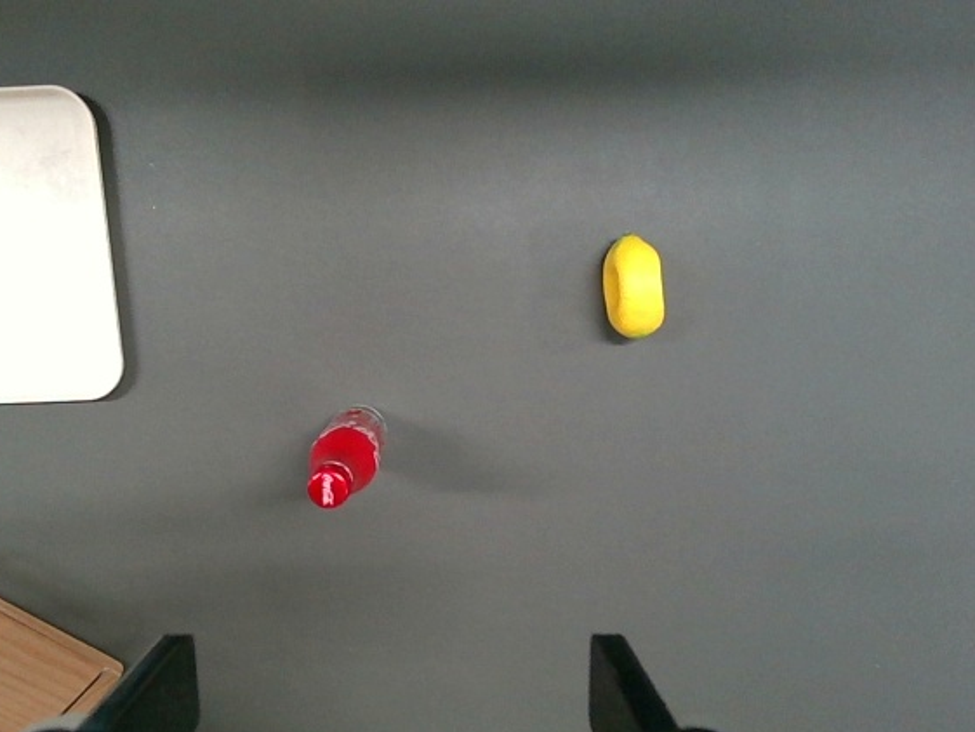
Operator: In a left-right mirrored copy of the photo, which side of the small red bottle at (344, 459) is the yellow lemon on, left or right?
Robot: left
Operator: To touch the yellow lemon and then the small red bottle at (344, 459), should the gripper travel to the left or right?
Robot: left
